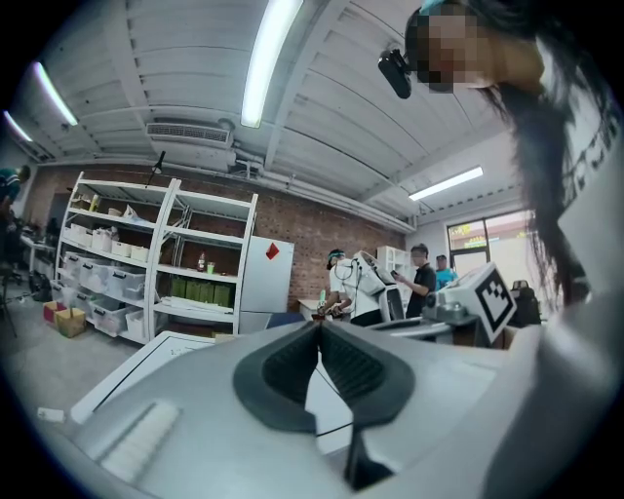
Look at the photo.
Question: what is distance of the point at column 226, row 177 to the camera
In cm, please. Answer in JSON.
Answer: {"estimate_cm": 203.5}

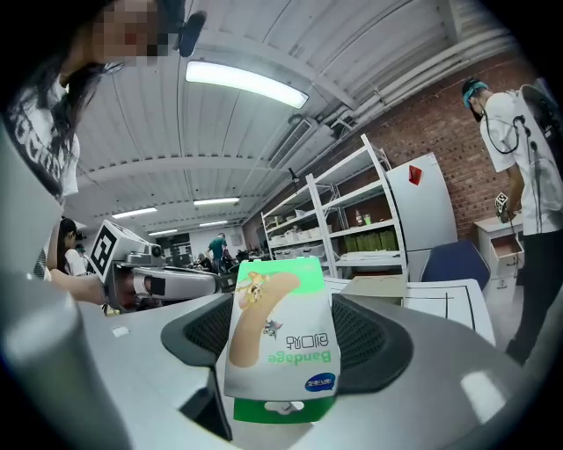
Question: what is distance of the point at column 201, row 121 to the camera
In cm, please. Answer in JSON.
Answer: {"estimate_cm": 135.4}

